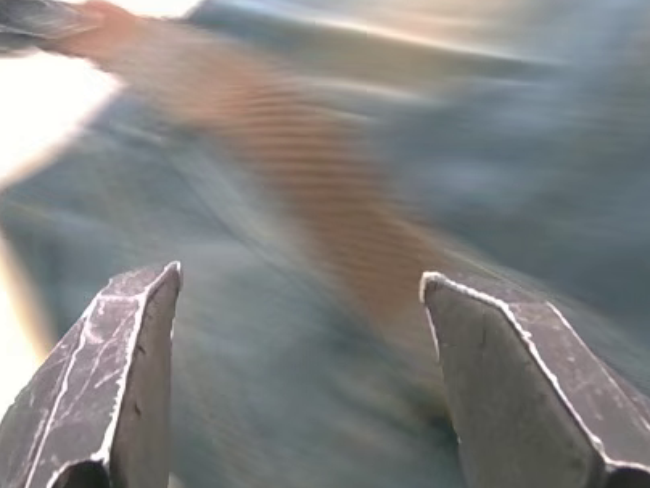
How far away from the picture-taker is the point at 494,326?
8.1cm

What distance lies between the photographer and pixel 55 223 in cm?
28.9

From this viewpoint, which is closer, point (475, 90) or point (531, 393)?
point (531, 393)

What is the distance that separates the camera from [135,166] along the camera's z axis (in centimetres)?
28.6

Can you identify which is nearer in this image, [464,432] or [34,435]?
[34,435]

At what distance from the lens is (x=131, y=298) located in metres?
0.079

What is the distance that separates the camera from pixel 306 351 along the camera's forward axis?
0.679 feet

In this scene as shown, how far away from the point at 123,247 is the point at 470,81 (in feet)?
0.526

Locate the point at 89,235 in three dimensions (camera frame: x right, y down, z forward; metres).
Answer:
(-0.106, -0.003, 0.276)

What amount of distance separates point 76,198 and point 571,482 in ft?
0.890

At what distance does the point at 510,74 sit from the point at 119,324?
22.1 cm

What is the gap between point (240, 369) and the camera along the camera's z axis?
211mm

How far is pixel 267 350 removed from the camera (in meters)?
0.212

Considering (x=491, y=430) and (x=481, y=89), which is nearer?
(x=491, y=430)

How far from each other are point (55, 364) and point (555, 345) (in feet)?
0.183

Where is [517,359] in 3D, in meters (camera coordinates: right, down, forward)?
(0.022, 0.013, 0.075)

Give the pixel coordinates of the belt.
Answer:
[295,150]

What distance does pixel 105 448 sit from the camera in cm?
5.8
